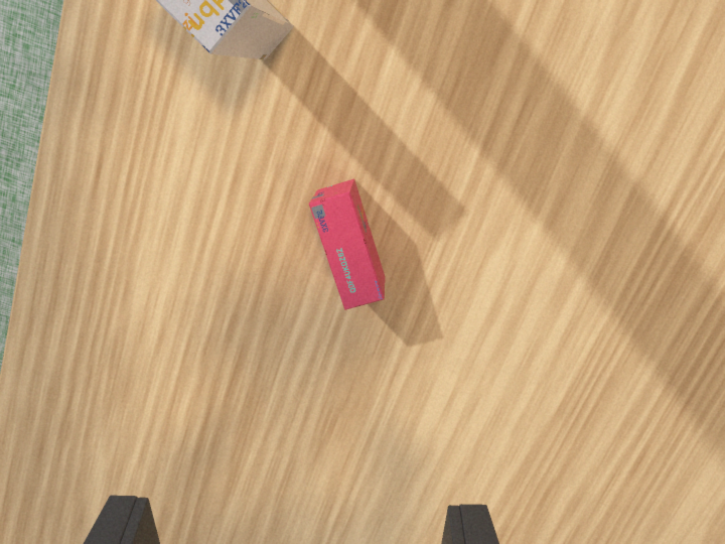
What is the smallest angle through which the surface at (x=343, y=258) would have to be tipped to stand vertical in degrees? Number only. 90
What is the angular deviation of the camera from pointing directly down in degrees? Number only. 18
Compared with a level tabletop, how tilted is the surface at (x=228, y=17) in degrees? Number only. 1
